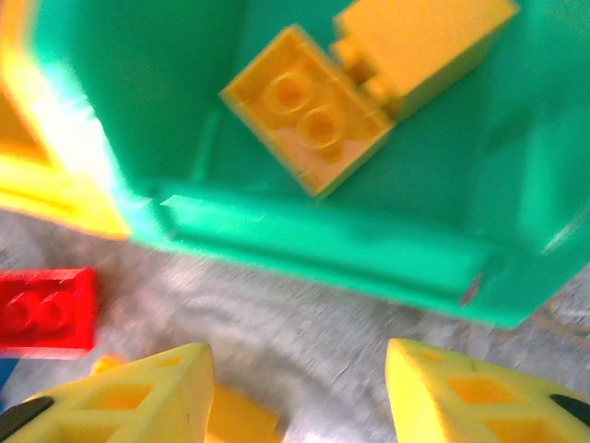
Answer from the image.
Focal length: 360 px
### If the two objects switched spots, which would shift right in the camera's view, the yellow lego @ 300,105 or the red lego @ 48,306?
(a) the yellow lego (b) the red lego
b

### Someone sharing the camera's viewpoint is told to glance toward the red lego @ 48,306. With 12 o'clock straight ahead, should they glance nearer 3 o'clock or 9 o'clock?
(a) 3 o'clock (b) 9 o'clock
b

